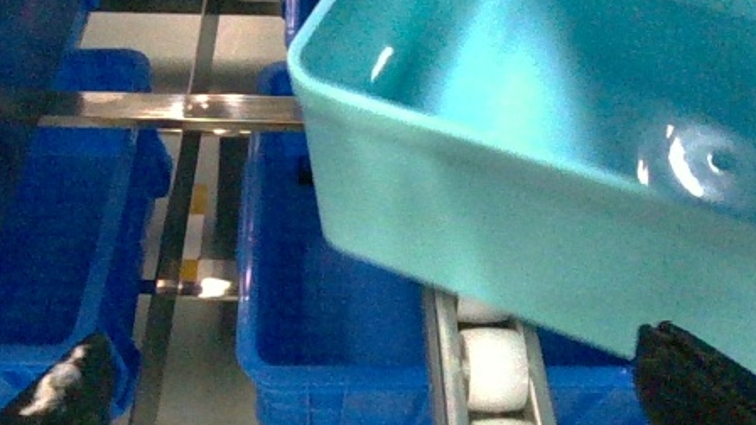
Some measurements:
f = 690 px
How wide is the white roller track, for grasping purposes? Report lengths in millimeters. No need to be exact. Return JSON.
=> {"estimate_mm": 23}
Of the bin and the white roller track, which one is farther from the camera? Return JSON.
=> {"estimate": "bin"}
